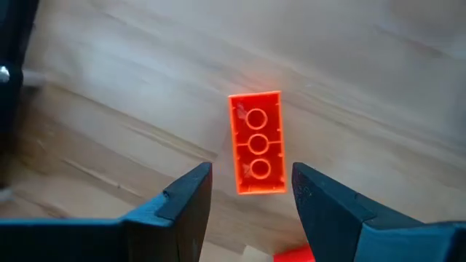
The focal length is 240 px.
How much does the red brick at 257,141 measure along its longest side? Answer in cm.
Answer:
6.5
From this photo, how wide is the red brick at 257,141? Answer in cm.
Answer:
3.3
